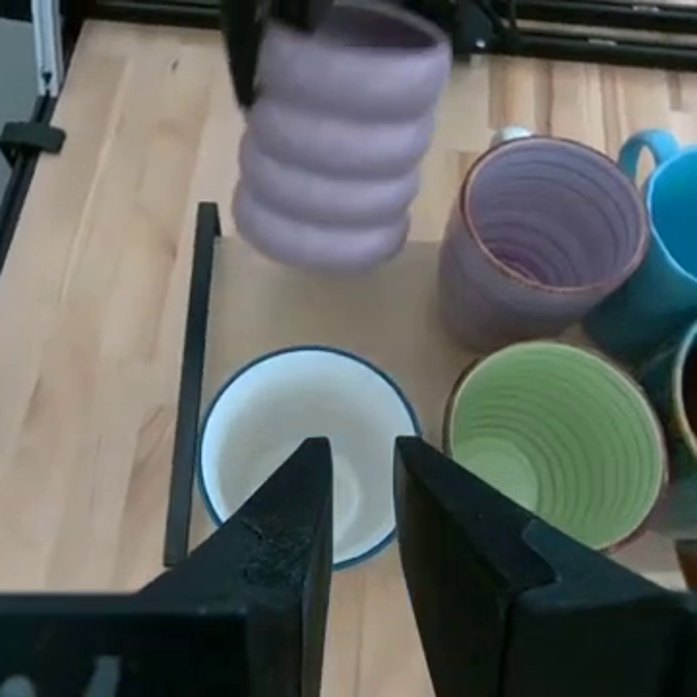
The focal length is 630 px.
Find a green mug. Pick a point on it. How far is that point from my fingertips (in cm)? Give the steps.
Where the fingertips would meet: at (367, 459), depth: about 10.9 cm
Green mug: at (552, 428), depth: about 27.6 cm
Forward = object depth - fingertip depth = 27.6 - 10.9 = 16.7 cm
Right of the fingertips: about 9.8 cm
Down from the fingertips: about 1.5 cm
Straight-line distance = sqrt(forward^2 + right^2 + down^2) = sqrt(16.7^2 + 9.8^2 + 1.5^2) = 19.4 cm
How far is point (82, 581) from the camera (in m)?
0.45
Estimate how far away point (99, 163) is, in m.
0.59
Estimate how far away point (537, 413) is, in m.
0.28
